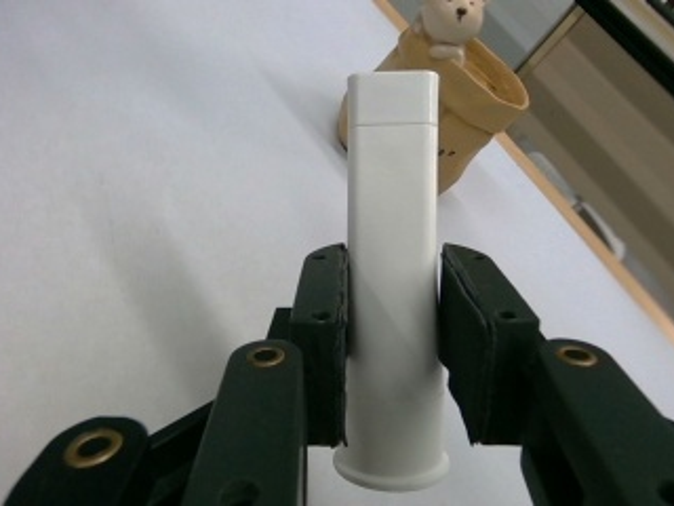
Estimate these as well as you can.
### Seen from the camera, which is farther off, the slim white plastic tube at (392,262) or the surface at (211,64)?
The surface at (211,64).

